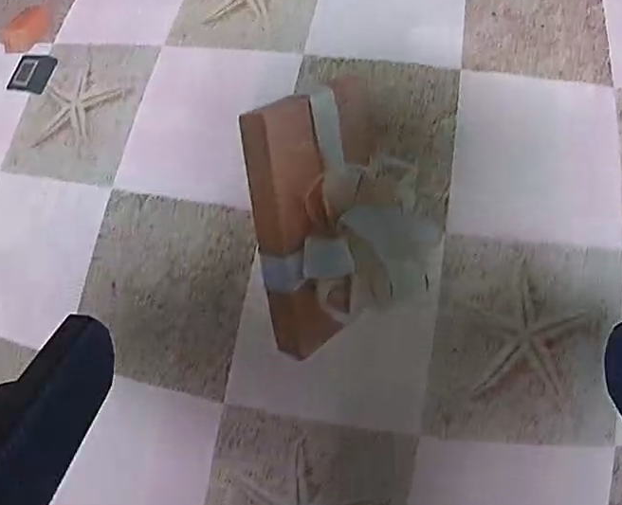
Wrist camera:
### which is deeper the spot at (503,136) or the spot at (27,105)
Tell me briefly.
The spot at (27,105).

### Tell me the distance from the viewpoint to the spot at (557,233). Answer in inches. No need to be exact. Tell me briefly.
7 inches, roughly.

### What's the spatial distance between the spot at (367,490) and the spot at (602,459), in inches? No need to be exact. Tell me briefly.
Approximately 3 inches.

### Could you estimate how far the spot at (616,65) is from the camera, in inches? No need to be exact. Tell me briefly.
Its depth is about 8 inches.

### Can you tell if the spot at (602,459) is closer to the camera than the spot at (258,287)? True or false?
true

